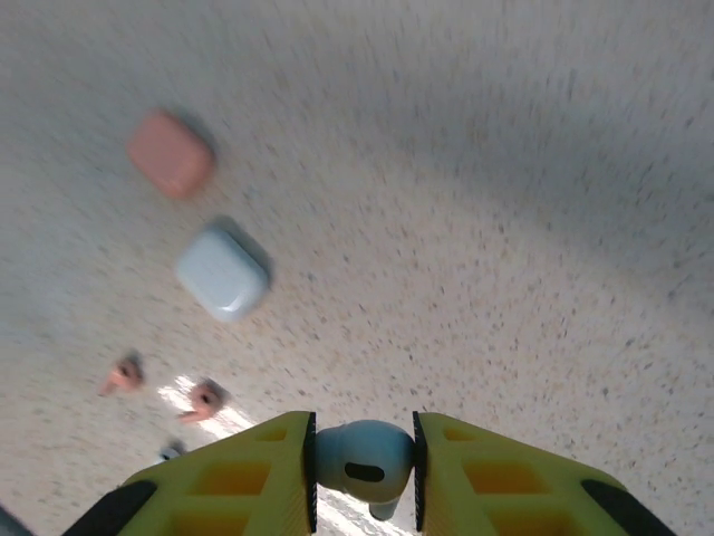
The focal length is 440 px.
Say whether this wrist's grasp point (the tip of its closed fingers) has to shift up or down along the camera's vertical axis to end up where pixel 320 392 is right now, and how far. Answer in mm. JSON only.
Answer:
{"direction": "down", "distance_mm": 42}

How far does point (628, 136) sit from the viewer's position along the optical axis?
26.1 centimetres

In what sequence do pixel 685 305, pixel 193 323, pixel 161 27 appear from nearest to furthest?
pixel 685 305 < pixel 193 323 < pixel 161 27

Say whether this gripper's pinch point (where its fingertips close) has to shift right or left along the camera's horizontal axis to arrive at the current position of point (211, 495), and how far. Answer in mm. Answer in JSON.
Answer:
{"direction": "left", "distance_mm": 24}

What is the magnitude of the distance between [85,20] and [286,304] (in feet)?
0.893

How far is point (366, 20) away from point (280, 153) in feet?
0.352

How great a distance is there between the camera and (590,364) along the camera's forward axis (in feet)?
0.832

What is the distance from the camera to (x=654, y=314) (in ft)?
0.821

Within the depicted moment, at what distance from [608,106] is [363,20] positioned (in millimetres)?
168

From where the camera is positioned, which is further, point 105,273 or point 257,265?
point 105,273

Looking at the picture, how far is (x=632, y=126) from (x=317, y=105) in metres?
0.197

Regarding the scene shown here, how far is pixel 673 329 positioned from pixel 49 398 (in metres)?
0.410

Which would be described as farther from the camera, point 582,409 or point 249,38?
point 249,38

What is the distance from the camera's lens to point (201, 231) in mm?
300

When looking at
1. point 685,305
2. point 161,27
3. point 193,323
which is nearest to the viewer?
point 685,305

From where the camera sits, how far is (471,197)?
0.273m

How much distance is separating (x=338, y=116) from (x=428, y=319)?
147 millimetres

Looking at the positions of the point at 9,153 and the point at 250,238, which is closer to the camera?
the point at 250,238

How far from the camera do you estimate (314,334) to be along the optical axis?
0.924 ft

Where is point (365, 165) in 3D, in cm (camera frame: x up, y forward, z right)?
(7.0, 28.6, 0.4)

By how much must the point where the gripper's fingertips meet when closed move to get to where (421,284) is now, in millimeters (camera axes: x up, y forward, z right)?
(27, 180, 38)

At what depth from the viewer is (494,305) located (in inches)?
10.44

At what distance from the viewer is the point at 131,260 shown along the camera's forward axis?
307mm

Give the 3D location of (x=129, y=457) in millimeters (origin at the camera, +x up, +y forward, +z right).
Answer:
(-126, 295, -156)

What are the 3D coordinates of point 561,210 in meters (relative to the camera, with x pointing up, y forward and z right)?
(0.038, 0.264, 0.123)

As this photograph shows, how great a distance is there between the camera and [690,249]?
25.0cm

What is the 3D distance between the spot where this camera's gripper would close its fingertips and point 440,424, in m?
0.019
